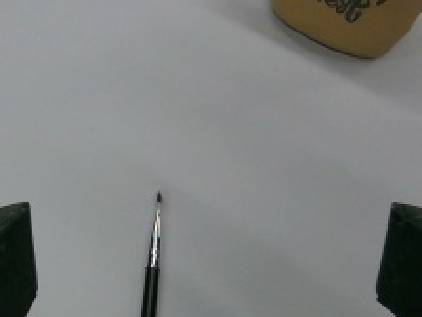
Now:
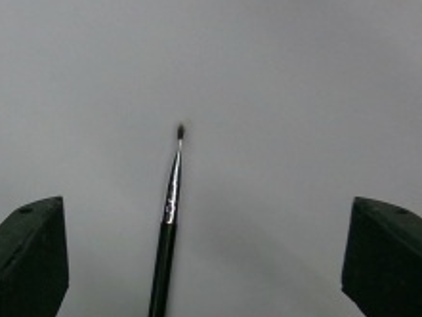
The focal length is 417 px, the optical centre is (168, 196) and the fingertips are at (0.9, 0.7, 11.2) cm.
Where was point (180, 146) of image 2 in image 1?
[159, 208]
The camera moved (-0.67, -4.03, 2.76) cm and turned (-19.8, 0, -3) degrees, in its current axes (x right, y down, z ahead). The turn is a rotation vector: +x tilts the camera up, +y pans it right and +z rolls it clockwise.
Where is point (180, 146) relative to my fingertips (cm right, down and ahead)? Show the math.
In image 1: (159, 208)
Lens distortion: small
Corrected for the turn = (159, 208) rotated by (19.8, 0, 3) degrees = (162, 59)
Shift in y = 59 - 146 = -87 px
Pixels from centre = 59 - 196 = -137 px
Depth = (focal length * move down - pixels from centre * move ahead) / shift = (417 * (-4.03) - (-137) * 2.76) / (-87) = (-1680.51 - (-378.12)) / (-87) = -1302.39 / (-87) = 15.0 cm
Right of the camera = (x - centre x) * depth / focal length = (180 - 168) * 15.0 / 417 = 0.4 cm
Down from the camera = (y - centre y) * depth / focal length = (146 - 196) * 15.0 / 417 = -1.8 cm
From the fingertips = (right, down, depth) - fingertips = (0.4, -1.8, 15.0) - (0.9, 0.7, 11.2) = (-0.5, -2.5, 3.8) cm
Between the fingers? no
